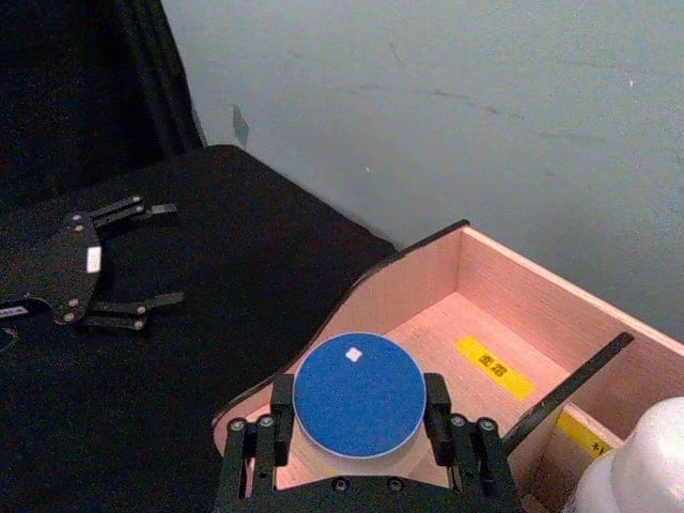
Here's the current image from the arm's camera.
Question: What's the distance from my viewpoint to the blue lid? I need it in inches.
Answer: 5.8 in

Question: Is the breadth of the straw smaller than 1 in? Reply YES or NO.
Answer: not in the image

